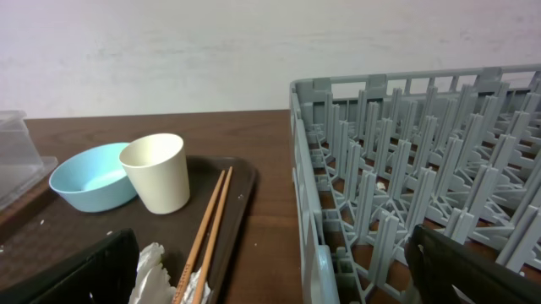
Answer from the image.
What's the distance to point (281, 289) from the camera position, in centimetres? 25.5 centimetres, roughly.
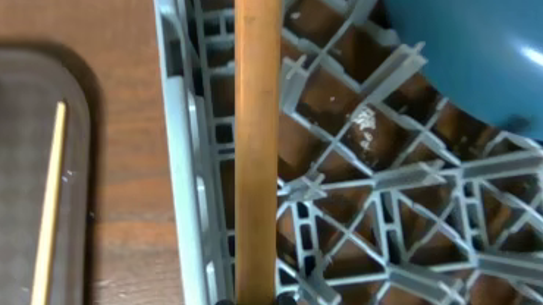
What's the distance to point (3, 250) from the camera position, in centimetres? 28.1 centimetres, roughly.
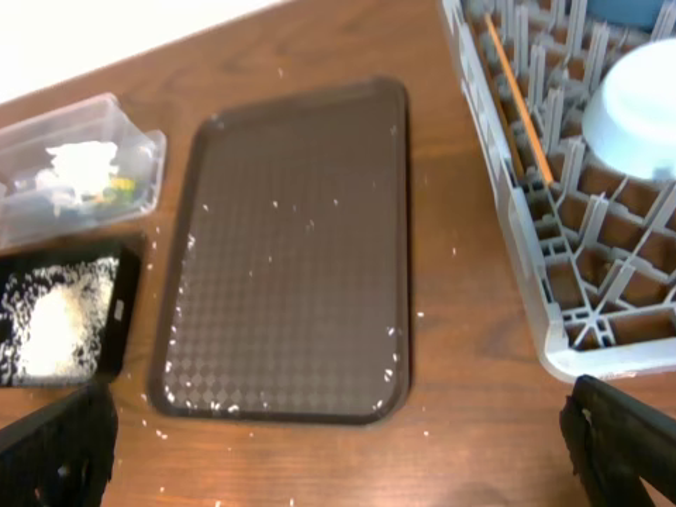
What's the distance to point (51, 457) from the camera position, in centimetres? 7.5 centimetres, roughly.
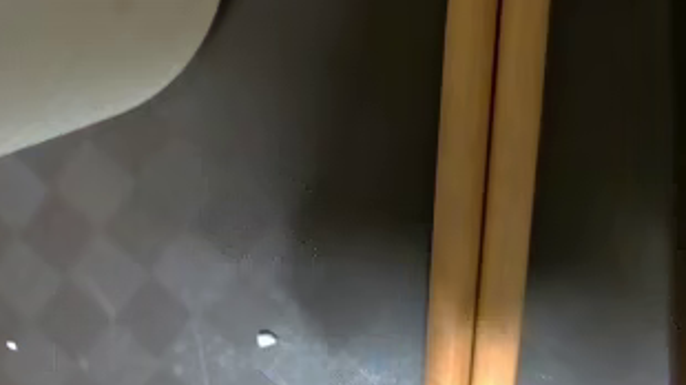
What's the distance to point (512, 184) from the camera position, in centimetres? 11.9 centimetres, roughly.
